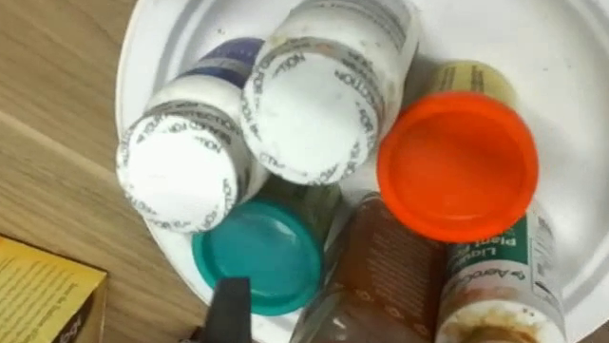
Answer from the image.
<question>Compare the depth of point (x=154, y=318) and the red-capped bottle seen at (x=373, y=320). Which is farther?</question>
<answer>That would be point (x=154, y=318).</answer>
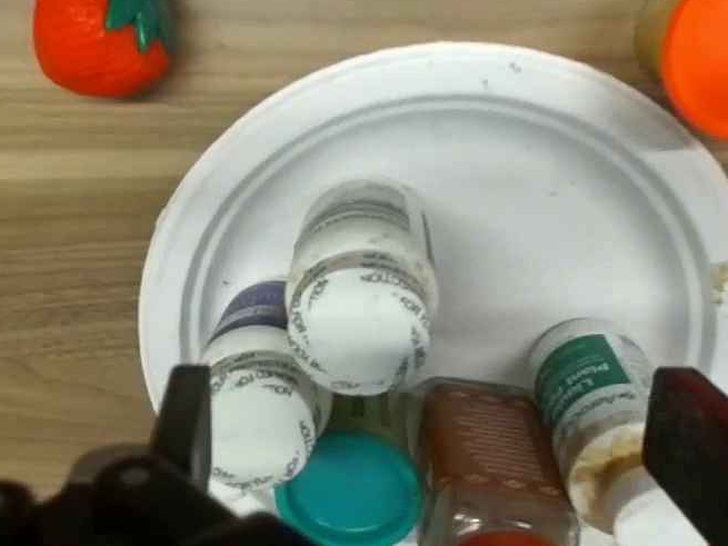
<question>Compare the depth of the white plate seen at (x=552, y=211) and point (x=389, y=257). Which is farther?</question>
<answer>That would be the white plate seen at (x=552, y=211).</answer>
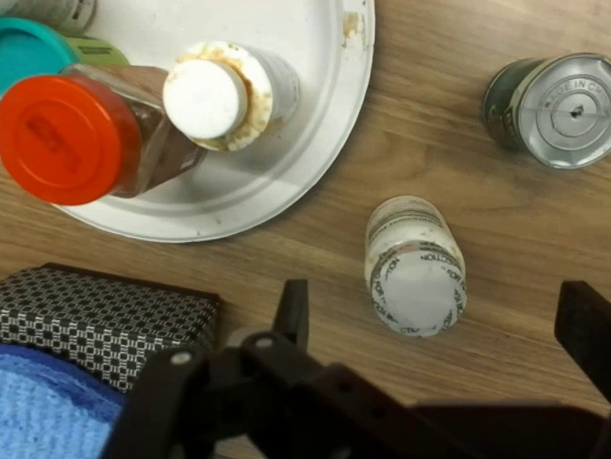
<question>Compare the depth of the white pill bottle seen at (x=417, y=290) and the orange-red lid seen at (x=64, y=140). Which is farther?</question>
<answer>That would be the white pill bottle.</answer>
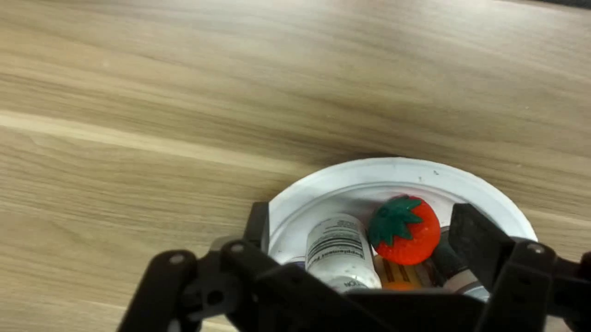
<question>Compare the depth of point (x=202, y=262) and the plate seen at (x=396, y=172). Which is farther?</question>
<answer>That would be the plate seen at (x=396, y=172).</answer>
